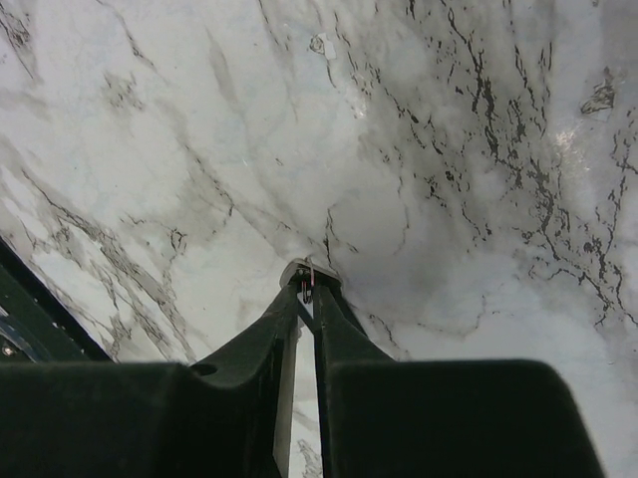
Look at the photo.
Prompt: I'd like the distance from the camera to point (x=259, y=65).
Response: Roughly 0.112 m.

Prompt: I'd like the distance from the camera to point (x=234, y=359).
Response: Roughly 0.081 m.

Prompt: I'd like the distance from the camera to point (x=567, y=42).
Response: Roughly 0.086 m.

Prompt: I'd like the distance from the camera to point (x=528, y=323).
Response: Roughly 0.133 m.

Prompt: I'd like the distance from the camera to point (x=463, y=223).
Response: Roughly 0.120 m.

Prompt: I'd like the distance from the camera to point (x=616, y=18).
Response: Roughly 0.081 m.

